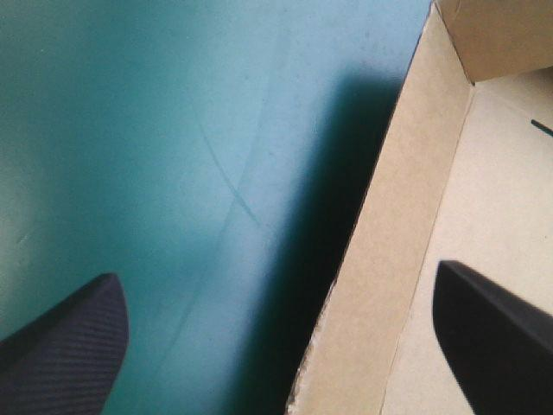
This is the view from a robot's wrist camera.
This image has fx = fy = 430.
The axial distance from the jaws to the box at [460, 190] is 19.9 cm.
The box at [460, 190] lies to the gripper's right.
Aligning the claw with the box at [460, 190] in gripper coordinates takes 14.0 cm right and 4.6 cm down.
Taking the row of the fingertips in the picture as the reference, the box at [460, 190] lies above it.
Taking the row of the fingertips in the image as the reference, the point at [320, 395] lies below it.
